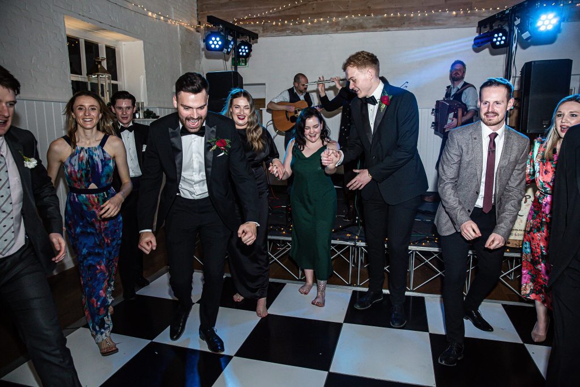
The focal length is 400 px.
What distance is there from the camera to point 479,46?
587cm

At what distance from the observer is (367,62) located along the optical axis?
2508 mm

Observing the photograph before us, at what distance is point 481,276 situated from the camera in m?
2.43

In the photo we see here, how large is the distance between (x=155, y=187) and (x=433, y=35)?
5612 millimetres

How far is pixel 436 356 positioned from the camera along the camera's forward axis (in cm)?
234

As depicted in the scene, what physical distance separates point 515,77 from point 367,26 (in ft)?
7.85

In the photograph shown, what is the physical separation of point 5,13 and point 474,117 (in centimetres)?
540

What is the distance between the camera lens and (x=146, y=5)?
568 cm

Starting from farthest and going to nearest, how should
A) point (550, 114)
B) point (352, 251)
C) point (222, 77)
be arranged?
point (222, 77), point (550, 114), point (352, 251)

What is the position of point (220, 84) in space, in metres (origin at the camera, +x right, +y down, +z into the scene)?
(-1.06, -1.67, 6.12)

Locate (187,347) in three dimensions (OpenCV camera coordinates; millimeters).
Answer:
(-626, 943, 2447)

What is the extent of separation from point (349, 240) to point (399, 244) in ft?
2.61

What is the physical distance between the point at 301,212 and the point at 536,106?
3.73 meters

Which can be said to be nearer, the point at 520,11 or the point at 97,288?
the point at 97,288

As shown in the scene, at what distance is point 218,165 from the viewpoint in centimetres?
222

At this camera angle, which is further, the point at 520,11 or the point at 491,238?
the point at 520,11

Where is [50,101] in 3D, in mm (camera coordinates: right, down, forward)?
(-2310, -883, 3850)

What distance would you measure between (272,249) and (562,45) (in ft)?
17.3

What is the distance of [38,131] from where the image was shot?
12.1 feet

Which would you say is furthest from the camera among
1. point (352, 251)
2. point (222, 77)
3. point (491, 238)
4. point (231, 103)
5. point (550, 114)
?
point (222, 77)

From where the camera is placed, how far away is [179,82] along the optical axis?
6.67ft

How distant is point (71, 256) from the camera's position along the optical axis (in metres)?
4.00
